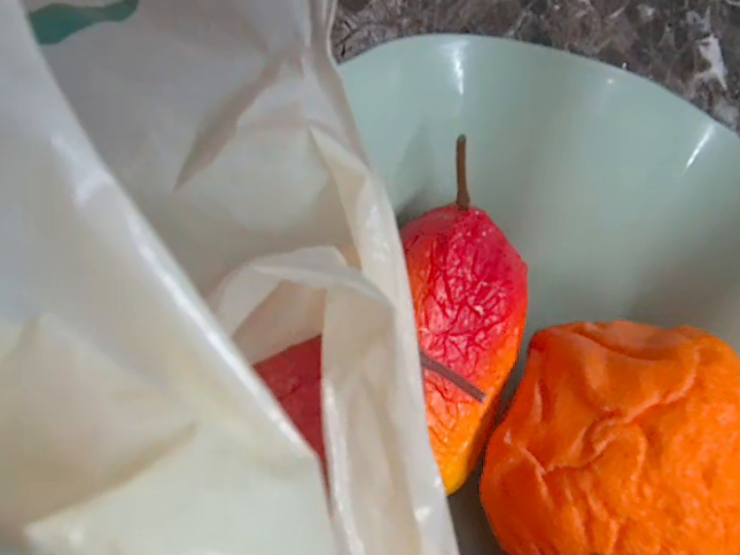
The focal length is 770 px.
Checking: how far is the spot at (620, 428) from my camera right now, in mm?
It's roughly 168 mm from the lens.

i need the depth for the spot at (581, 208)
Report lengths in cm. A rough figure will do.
I'd estimate 21 cm.

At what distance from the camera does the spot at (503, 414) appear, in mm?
That's 202 mm.

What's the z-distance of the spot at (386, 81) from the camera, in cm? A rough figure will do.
I'd say 18 cm.

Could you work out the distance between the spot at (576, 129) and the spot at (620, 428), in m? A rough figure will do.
Roughly 0.07 m.

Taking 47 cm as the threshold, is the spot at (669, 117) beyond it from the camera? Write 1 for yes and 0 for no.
0

